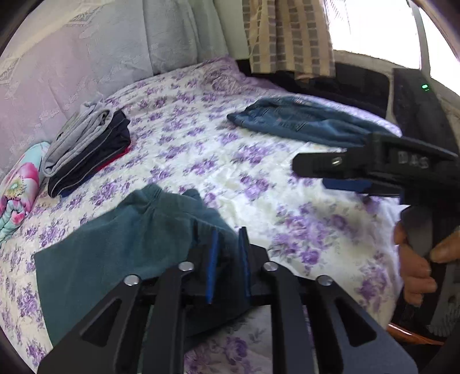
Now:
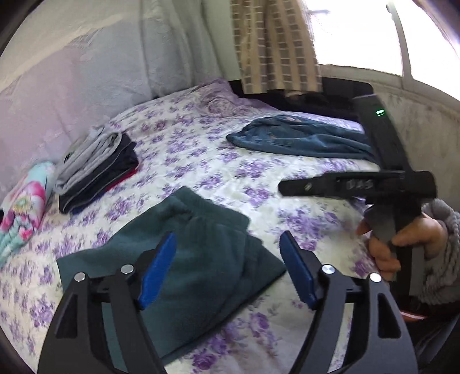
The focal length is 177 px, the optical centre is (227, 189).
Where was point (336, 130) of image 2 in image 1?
[349, 117]
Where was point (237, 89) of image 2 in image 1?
[244, 68]
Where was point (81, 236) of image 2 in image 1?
[66, 221]
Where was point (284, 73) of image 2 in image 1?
[295, 54]
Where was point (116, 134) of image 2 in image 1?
[108, 111]
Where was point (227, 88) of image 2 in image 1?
[234, 67]
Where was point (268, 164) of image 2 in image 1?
[270, 148]
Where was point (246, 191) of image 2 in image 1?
[242, 179]
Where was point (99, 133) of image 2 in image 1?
[90, 111]
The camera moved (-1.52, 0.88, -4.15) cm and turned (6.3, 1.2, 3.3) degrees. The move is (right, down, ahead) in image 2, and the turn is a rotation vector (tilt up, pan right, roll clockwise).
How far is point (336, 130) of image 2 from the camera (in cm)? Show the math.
Match in image 1: (349, 117)
Lens distortion: too large to triangulate
Depth ≈ 32.2 cm
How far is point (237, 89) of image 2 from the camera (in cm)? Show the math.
Match in image 1: (244, 68)
Lens distortion: too large to triangulate
Depth ≈ 82.8 cm
